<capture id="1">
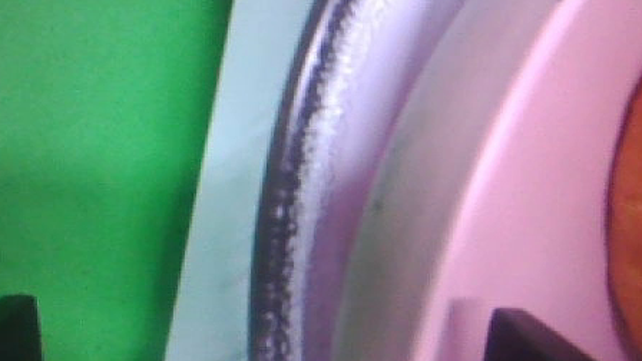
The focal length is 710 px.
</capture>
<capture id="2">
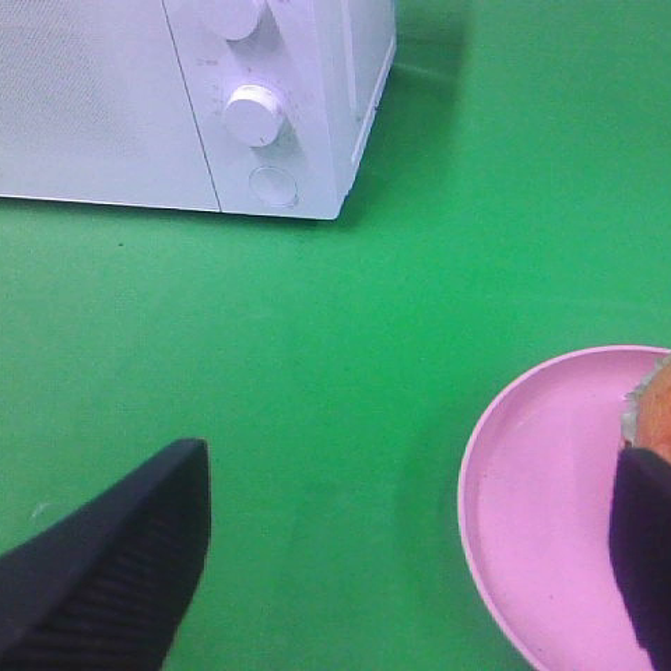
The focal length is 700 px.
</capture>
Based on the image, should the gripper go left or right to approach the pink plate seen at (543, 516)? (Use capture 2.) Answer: Right
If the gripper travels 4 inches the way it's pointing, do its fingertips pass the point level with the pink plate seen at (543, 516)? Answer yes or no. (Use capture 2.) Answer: No
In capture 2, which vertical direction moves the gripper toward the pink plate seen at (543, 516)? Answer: Down
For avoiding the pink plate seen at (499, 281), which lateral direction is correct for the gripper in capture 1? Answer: Left
